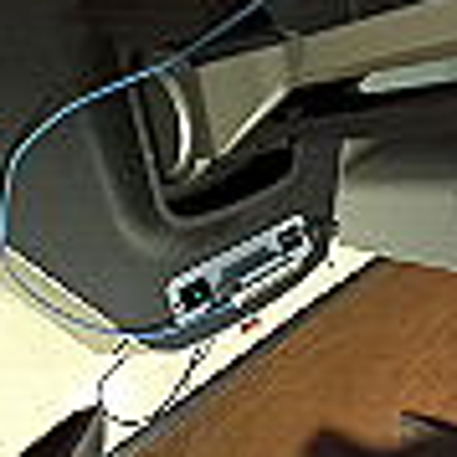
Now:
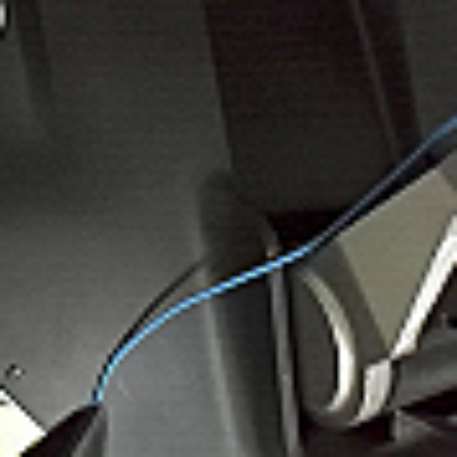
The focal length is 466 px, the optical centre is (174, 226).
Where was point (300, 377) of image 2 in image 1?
[159, 153]
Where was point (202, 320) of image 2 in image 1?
[77, 125]
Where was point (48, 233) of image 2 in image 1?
out of view
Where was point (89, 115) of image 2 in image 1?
out of view
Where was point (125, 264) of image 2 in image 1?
[7, 84]
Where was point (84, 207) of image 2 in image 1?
out of view
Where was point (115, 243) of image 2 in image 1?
out of view
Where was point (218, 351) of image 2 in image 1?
[93, 149]
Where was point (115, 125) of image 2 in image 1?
out of view
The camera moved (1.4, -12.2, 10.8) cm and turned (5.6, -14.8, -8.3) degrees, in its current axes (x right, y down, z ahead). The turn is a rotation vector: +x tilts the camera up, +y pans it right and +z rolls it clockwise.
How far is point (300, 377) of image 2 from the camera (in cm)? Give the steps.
Same point in image 1: (159, 153)
Lens distortion: small
Without the rotation = (159, 153) rotated by (-5.6, 14.8, 8.3) degrees = (288, 205)
Parallax in y = 205 − 377 = -172 px
Pixels from centre = 205 − 226 = -21 px
Depth = (focal length × move down − pixels from centre × move ahead) / parallax = (466 × (-12.2) − (-21) × 10.8) / (-172) = (-5685.2 − (-226.8)) / (-172) = -5458.4 / (-172) = 31.7 cm
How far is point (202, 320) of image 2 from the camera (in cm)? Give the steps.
Same point in image 1: (77, 125)
Lens distortion: small
Without the rotation = (77, 125) rotated by (-5.6, 14.8, 8.3) degrees = (211, 169)
Parallax in y = 169 − 320 = -151 px
Pixels from centre = 169 − 226 = -57 px
Depth = (focal length × move down − pixels from centre × move ahead) / parallax = (466 × (-12.2) − (-57) × 10.8) / (-151) = (-5685.2 − (-615.6)) / (-151) = -5069.6 / (-151) = 33.6 cm
